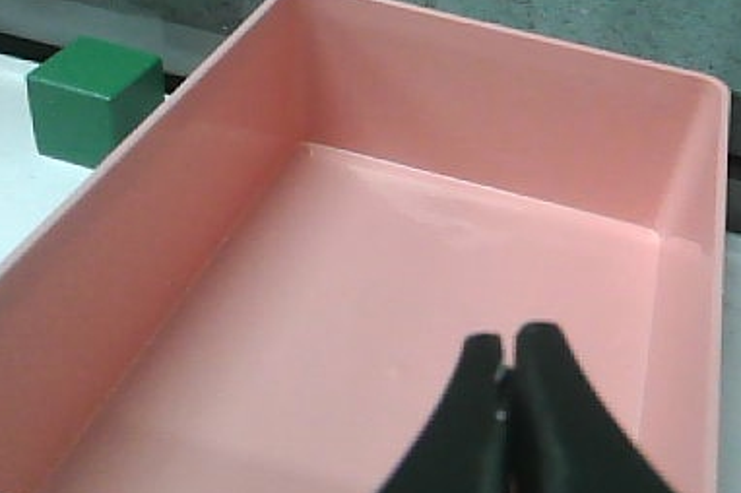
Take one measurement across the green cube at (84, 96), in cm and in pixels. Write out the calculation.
Real size ~ 7.2 cm
Endpoints: (37, 144), (133, 48)
Size in pixels = sqrt((133 - 37)**2 + (144 - 48)**2) = 136 px
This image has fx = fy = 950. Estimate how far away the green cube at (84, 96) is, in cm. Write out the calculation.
Distance = focal length * real size / size in pixels = 950 * 7.2 / 136 = 50.3 cm
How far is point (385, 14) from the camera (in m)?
0.51
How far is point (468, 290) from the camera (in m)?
0.48
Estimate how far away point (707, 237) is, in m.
0.41
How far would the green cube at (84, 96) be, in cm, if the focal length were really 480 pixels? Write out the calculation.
Distance = focal length * real size / size in pixels = 480 * 7.2 / 136 = 25.4 cm
